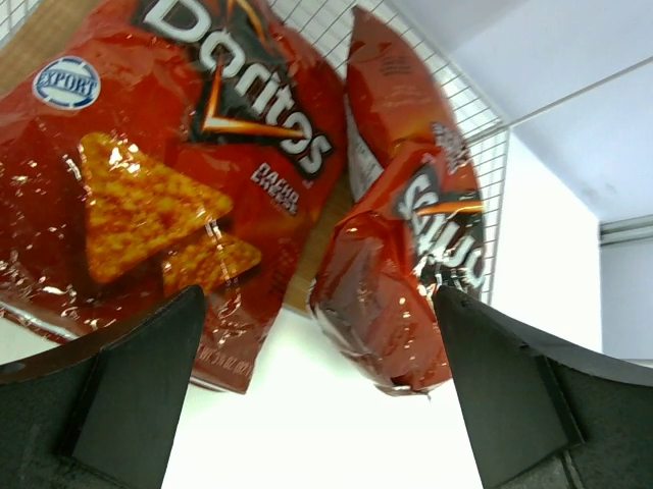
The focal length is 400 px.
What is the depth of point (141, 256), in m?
0.176
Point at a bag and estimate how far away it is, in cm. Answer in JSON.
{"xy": [409, 239], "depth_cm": 19.2}
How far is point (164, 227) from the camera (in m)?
0.183
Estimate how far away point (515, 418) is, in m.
0.092
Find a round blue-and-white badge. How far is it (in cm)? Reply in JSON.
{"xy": [68, 86], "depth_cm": 16.0}
